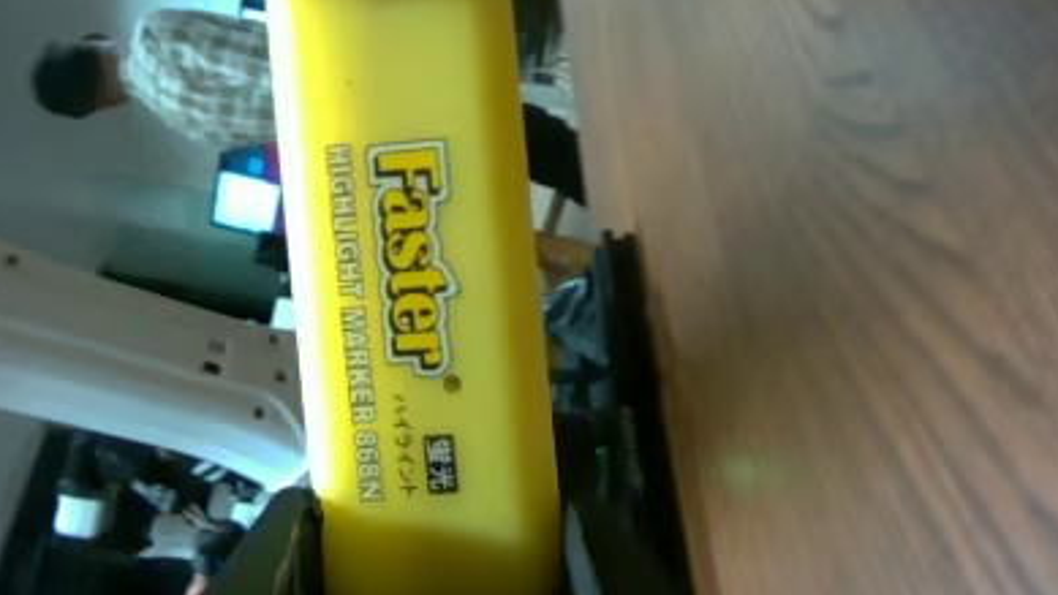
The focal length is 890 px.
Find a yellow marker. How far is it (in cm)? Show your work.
Position in the image: (395, 69)
Endpoints: (289, 193), (522, 171)
Size in pixels = √((522 - 289)² + (193 - 171)²) = 234 px
Physical size ≈ 2.2 cm
Depth = focal length · physical size / size in pixels = 890 · 2.2 / 234 = 8.4 cm
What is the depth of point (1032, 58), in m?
0.26
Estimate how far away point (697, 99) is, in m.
0.49
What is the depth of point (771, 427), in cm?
35.5
